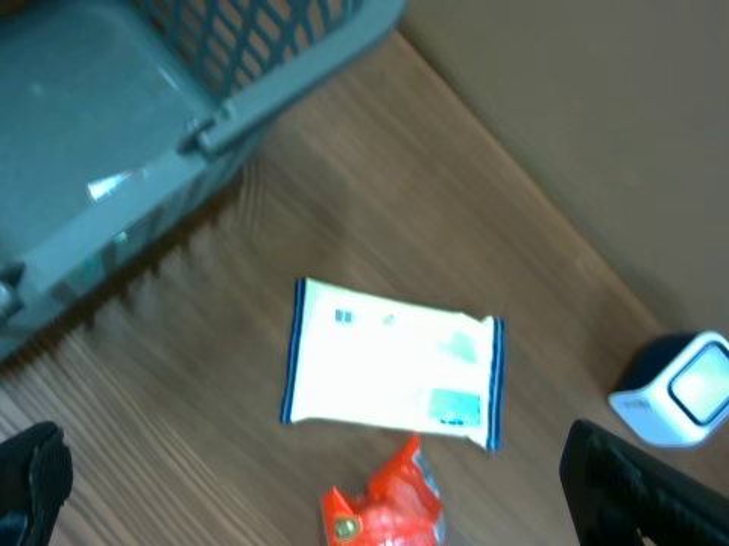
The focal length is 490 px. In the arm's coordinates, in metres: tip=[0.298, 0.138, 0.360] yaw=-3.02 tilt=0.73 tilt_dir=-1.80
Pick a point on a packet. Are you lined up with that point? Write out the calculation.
Packet: at (395, 363)
Going straight down, the gripper lands at: (191, 398)
Error right in the image ≈ 0.193 m
Error up in the image ≈ 0.036 m
Image right, in the arm's axes = (cos(yaw), sin(yaw)) = (cos(-3.02), sin(-3.02)) = (-0.993, -0.121)
Image up, in the arm's axes = (-sin(yaw), cos(yaw)) = (0.121, -0.993)
Move = error right × image right + error up × image up = 0.193 × (-0.993, -0.121) + 0.036 × (0.121, -0.993) = (-0.187, -0.059) m
Target = tip + move = (0.298, 0.138) + (-0.187, -0.059) = (0.111, 0.079) m
Distance to move = √((-0.187)² + (-0.059)²) = 0.196 m
Lined up (within 0.02 m)? 0.196 ≥ 0.02, so no
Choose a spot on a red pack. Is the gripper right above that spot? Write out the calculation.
Red pack: at (388, 516)
Going straight down, the gripper lands at: (191, 398)
Error right in the image ≈ 0.167 m
Error up in the image ≈ -0.097 m
Image right, in the arm's axes = (cos(yaw), sin(yaw)) = (cos(-3.02), sin(-3.02)) = (-0.993, -0.121)
Image up, in the arm's axes = (-sin(yaw), cos(yaw)) = (0.121, -0.993)
Move = error right × image right + error up × image up = 0.167 × (-0.993, -0.121) + (-0.097) × (0.121, -0.993) = (-0.178, 0.076) m
Target = tip + move = (0.298, 0.138) + (-0.178, 0.076) = (0.120, 0.214) m
Distance to move = √((-0.178)² + 0.076²) = 0.194 m
Lined up (within 0.02 m)? 0.194 ≥ 0.02, so no
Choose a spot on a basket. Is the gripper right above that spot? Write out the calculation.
Basket: at (47, 122)
Going straight down, the gripper lands at: (191, 398)
Error right in the image ≈ -0.140 m
Error up in the image ≈ 0.235 m
Image right, in the arm's axes = (cos(yaw), sin(yaw)) = (cos(-3.02), sin(-3.02)) = (-0.993, -0.121)
Image up, in the arm's axes = (-sin(yaw), cos(yaw)) = (0.121, -0.993)
Move = error right × image right + error up × image up = -0.140 × (-0.993, -0.121) + 0.235 × (0.121, -0.993) = (0.167, -0.216) m
Target = tip + move = (0.298, 0.138) + (0.167, -0.216) = (0.465, -0.078) m
Distance to move = √(0.167² + (-0.216)²) = 0.273 m
Lined up (within 0.02 m)? 0.273 ≥ 0.02, so no
